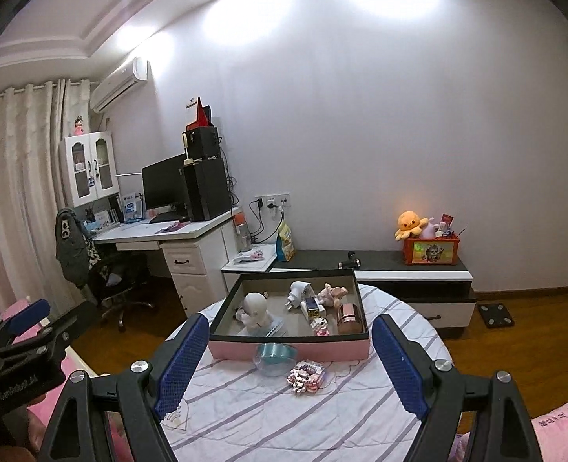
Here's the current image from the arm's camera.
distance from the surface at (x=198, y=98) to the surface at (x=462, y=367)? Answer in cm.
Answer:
approx. 220.5 centimetres
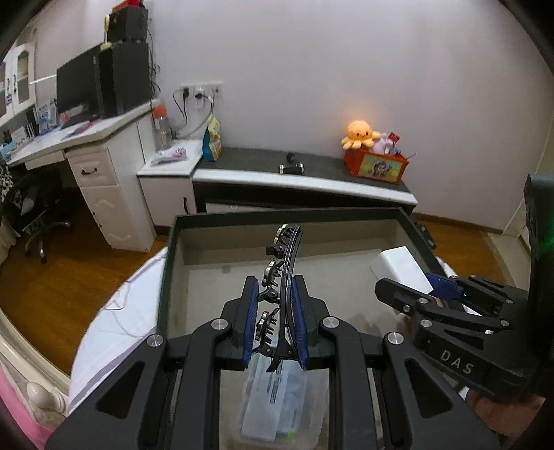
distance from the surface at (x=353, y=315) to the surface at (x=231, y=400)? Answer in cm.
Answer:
approx. 14.5 centimetres
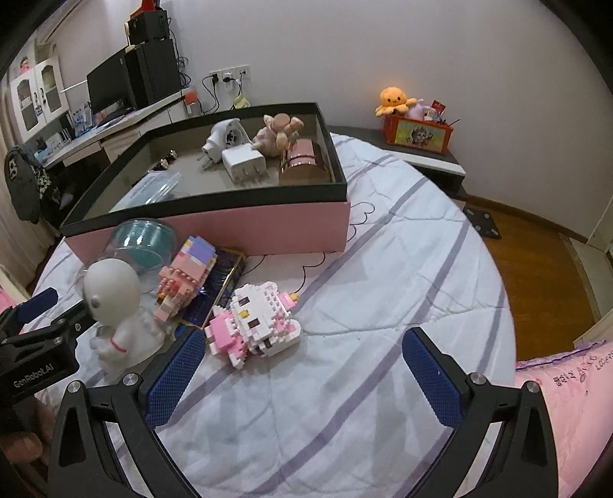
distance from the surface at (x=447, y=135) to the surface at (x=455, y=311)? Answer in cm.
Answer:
approx. 115.6 centimetres
